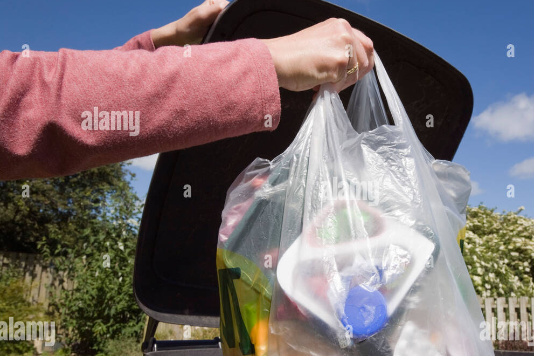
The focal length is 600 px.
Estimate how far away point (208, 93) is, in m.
0.52
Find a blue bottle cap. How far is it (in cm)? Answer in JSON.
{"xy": [364, 312], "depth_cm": 55.8}
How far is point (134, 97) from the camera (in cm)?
50.2
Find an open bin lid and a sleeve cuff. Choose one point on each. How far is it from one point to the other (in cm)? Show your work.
Open bin lid: pixel (220, 162), depth ≈ 85.2 cm
Sleeve cuff: pixel (265, 84), depth ≈ 53.9 cm
Offset across the image ≈ 11.5 cm
Depth offset = 85.2 − 53.9 = 31.3 cm
Distance = √(offset across the image² + depth offset²) = √(11.5² + 31.3²) = 33.3 cm
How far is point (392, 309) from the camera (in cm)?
57.1
